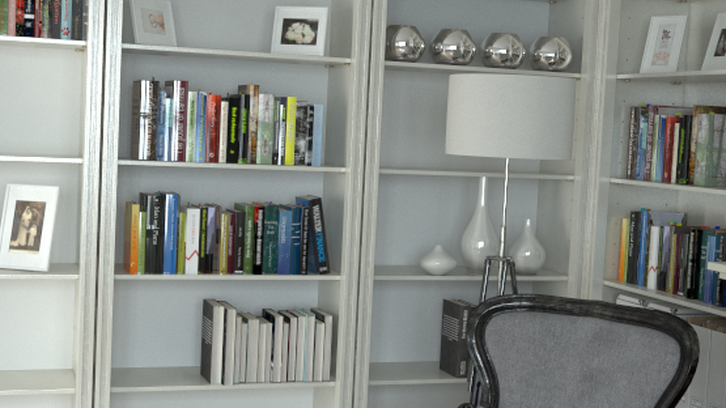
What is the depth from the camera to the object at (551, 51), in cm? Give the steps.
Edges: (530, 53), (572, 53)
Physical size parallel to the image plane ≈ 16.8 cm
Size in pixels = 572 − 530 = 42 px
Focal length ≈ 1160 px
Distance = focal length × physical size / size in pixels = 1160 × 16.8 / 42 = 464.0 cm
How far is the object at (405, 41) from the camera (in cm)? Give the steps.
Edges: (386, 43), (424, 43)
Physical size parallel to the image plane ≈ 14.9 cm
Size in pixels = 424 − 386 = 38 px
Distance = focal length × physical size / size in pixels = 1160 × 14.9 / 38 = 454.8 cm
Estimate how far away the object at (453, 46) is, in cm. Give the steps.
Edges: (431, 47), (476, 47)
Physical size parallel to the image plane ≈ 17.7 cm
Size in pixels = 476 − 431 = 45 px
Distance = focal length × physical size / size in pixels = 1160 × 17.7 / 45 = 456.3 cm
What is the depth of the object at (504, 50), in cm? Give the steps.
Edges: (483, 50), (526, 50)
Physical size parallel to the image plane ≈ 17.1 cm
Size in pixels = 526 − 483 = 43 px
Distance = focal length × physical size / size in pixels = 1160 × 17.1 / 43 = 461.3 cm
